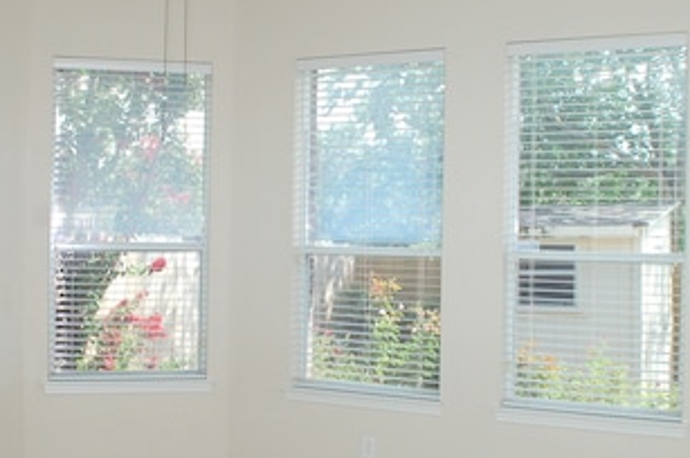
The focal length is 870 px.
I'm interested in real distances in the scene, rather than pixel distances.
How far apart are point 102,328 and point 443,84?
228 cm

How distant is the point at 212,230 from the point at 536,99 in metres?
1.89

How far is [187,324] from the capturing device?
491 cm

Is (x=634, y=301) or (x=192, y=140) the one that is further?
(x=192, y=140)

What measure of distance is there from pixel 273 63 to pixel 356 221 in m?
0.99

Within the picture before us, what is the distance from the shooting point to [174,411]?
15.8 feet

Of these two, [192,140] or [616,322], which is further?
[192,140]

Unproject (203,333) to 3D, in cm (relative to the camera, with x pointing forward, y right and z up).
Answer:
(490, -80, -59)

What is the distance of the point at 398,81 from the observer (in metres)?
4.58

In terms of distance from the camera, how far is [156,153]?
4.83 m

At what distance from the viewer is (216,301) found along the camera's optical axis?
4.88 m

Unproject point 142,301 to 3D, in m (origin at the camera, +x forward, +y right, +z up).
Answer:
(4.86, -1.13, -0.41)

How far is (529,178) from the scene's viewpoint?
14.0ft

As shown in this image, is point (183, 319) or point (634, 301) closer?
point (634, 301)

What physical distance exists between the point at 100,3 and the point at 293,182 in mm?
1450

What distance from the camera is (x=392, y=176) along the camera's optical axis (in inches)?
180

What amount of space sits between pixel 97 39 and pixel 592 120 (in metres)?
2.65

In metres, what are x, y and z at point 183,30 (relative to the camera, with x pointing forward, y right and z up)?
(4.83, -0.90, 1.11)

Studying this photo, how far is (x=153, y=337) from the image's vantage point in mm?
4874

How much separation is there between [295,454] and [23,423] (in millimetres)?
1481

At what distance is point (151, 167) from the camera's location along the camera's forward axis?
483 centimetres
